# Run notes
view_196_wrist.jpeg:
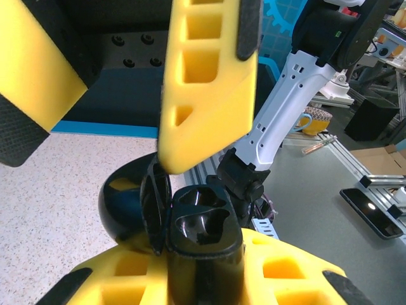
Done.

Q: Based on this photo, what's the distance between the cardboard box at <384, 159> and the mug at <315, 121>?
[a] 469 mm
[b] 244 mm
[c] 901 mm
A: [c]
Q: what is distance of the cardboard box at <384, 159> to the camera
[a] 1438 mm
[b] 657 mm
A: [a]
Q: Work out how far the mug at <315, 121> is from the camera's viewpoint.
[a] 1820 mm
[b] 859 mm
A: [b]
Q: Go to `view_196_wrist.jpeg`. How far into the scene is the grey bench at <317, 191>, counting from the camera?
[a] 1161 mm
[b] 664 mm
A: [b]
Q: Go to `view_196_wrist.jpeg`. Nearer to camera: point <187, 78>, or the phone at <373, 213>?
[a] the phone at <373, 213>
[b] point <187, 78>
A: [b]
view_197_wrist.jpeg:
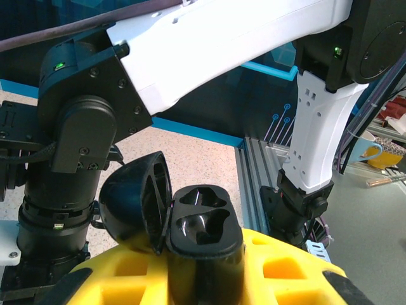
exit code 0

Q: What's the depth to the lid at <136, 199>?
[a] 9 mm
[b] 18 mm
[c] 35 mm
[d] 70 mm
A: [d]
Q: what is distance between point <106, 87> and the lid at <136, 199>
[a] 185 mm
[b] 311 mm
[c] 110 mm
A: [c]
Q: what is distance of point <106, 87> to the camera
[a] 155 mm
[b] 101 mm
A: [a]
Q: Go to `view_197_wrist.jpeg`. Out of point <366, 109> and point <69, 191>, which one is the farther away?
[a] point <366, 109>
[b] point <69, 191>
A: [a]
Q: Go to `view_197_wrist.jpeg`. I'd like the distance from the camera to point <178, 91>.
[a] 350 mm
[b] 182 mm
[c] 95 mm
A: [b]
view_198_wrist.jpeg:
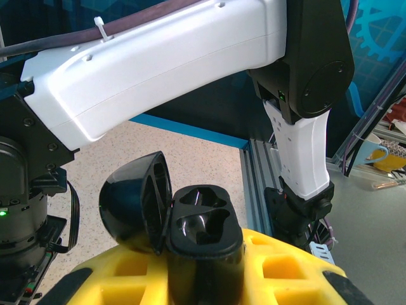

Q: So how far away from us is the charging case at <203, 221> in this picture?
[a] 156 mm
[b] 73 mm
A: [b]
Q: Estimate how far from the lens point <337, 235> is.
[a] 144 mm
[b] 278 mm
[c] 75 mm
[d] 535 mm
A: [d]
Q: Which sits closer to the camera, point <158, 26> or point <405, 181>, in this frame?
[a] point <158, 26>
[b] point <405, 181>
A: [a]
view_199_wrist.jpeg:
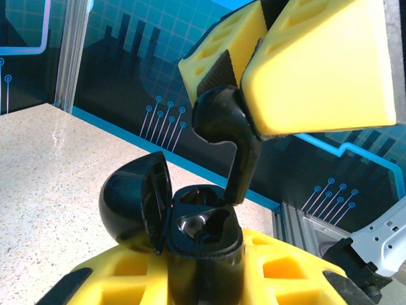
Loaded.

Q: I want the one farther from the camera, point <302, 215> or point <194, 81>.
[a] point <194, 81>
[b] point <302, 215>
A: [b]
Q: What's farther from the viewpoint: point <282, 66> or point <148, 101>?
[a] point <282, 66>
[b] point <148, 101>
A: [b]
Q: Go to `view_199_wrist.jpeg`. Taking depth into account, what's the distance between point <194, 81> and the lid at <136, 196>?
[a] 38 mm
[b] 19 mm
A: [a]
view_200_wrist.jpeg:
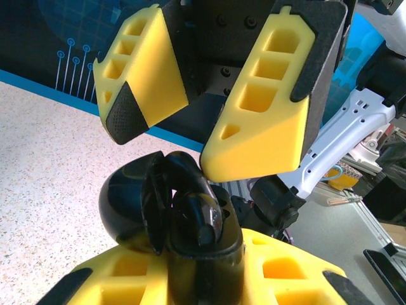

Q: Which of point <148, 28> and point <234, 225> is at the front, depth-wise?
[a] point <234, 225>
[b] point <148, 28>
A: [a]
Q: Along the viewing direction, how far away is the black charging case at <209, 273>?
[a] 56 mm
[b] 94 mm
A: [a]
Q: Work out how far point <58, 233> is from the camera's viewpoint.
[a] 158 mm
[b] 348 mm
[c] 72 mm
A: [b]
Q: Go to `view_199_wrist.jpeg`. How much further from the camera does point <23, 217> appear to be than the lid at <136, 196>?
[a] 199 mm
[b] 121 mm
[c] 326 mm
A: [c]
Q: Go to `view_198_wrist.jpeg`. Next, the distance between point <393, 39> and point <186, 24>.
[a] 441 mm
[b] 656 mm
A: [b]
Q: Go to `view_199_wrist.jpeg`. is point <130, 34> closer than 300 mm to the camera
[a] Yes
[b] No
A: [b]
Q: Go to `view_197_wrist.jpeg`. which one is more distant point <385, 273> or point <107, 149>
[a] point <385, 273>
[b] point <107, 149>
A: [a]
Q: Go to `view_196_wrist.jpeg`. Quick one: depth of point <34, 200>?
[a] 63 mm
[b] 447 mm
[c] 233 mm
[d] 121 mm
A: [b]
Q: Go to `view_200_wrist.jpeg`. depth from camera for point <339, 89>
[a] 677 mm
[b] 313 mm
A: [a]
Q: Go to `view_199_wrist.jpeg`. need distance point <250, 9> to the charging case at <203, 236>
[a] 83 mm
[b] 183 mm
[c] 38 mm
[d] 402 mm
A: [a]
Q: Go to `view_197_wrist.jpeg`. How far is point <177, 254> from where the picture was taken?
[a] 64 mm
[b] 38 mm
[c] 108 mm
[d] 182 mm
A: [a]
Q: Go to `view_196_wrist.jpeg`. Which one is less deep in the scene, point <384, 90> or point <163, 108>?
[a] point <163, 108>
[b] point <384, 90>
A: [a]
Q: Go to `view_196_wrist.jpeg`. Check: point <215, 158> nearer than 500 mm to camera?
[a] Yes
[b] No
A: [b]
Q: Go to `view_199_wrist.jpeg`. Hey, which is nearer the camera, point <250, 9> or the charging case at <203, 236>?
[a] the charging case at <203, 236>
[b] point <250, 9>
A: [a]
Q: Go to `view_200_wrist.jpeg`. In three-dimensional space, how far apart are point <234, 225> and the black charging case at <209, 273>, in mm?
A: 15 mm
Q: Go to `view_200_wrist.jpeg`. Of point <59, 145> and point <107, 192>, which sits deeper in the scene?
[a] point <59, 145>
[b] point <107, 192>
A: [a]
